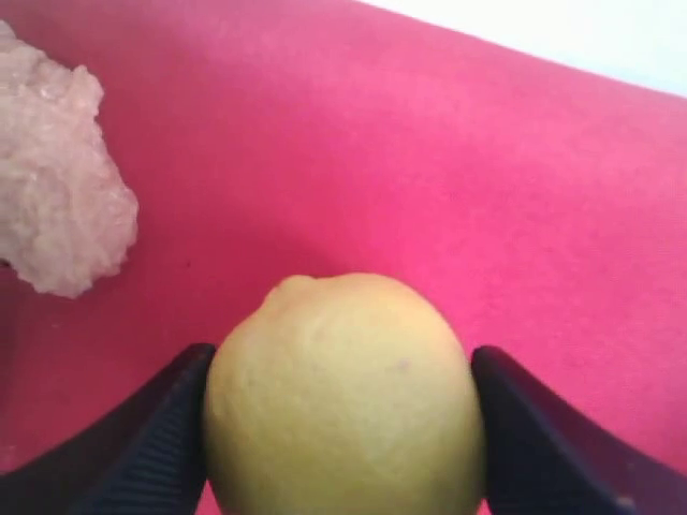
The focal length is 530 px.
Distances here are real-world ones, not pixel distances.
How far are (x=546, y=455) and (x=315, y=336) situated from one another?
1.59 inches

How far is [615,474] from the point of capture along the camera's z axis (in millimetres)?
70

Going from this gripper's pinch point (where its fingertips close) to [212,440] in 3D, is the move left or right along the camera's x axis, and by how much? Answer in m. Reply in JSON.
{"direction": "left", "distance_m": 0.025}

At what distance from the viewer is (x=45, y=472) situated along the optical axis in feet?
0.226

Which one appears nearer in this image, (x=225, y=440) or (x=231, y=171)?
(x=225, y=440)

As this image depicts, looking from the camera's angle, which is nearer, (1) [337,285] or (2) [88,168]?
(1) [337,285]

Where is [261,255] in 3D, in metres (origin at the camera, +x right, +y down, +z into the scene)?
(-0.020, 0.005, 0.135)

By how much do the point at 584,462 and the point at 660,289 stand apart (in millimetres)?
64

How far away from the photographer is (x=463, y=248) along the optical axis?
0.127 m

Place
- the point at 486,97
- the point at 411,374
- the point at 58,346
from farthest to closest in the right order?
the point at 58,346
the point at 486,97
the point at 411,374

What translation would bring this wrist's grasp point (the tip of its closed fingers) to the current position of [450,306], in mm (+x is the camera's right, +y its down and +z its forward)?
(25, -17, 9)

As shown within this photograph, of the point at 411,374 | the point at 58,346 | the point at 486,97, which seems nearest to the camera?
the point at 411,374

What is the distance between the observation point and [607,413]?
0.412 ft

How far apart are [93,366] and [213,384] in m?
0.061

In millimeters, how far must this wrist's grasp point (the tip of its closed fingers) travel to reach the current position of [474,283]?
39

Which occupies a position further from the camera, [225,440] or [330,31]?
[330,31]

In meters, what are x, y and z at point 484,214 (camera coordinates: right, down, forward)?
(0.034, -0.005, 0.125)

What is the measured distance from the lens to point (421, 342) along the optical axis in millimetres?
95

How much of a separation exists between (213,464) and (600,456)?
0.064 m

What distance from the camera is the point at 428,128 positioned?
124 mm

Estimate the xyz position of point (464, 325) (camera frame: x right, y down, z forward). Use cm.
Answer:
(3.0, 2.2, 12.9)

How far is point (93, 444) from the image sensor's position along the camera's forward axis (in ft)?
0.252

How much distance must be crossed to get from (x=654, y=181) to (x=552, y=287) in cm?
3.2

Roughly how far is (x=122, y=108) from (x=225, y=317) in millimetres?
58

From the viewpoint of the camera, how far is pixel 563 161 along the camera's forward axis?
12.0cm

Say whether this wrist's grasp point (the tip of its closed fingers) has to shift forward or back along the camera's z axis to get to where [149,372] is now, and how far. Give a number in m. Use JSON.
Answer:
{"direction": "forward", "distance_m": 0.021}

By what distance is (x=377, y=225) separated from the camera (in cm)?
13.0
